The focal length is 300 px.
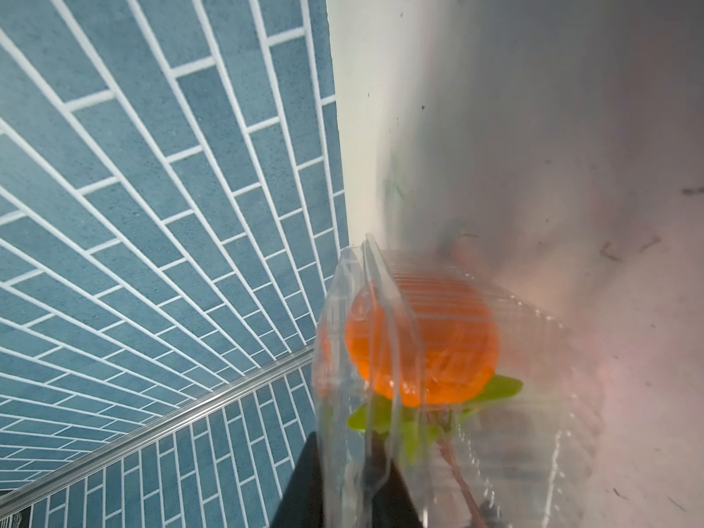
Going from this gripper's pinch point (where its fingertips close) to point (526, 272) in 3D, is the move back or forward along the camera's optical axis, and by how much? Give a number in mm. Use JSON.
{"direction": "forward", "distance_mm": 49}

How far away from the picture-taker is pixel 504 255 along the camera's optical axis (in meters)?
0.15

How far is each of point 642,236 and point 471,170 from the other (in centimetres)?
7.4

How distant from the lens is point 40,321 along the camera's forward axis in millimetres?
337

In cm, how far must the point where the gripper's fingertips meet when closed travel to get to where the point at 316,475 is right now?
2.3

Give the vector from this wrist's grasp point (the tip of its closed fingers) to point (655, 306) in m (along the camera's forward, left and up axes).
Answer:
(0.004, -0.098, 0.041)

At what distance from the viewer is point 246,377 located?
0.71m

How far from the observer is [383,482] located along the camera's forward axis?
7.1 cm

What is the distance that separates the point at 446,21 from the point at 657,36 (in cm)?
8.0

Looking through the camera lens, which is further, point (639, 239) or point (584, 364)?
point (584, 364)

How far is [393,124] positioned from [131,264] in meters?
0.33

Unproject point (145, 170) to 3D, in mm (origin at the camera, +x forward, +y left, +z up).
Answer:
(277, 198, 83)

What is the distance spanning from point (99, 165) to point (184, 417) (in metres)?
0.62

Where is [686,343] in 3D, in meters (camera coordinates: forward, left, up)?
(0.093, -0.099, -0.022)

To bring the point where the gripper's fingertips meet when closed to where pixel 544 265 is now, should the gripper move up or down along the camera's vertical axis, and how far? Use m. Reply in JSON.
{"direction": "up", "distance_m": 0.053}

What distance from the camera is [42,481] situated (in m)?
0.60

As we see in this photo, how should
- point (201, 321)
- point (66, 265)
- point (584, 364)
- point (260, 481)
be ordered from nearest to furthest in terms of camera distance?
1. point (584, 364)
2. point (66, 265)
3. point (201, 321)
4. point (260, 481)

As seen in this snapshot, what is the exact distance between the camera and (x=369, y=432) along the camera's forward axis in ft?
0.29

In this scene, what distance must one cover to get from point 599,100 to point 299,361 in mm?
734

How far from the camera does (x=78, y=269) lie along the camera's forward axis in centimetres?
31.5

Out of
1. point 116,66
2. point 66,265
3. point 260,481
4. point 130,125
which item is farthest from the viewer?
point 260,481

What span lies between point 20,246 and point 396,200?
0.36 meters

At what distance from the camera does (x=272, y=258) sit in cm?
45.4

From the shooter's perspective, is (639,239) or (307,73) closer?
(639,239)

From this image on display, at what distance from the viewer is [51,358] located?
384mm

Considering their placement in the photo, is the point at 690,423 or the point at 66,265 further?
the point at 66,265

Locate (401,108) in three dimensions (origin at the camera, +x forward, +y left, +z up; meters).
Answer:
(0.191, -0.031, 0.091)
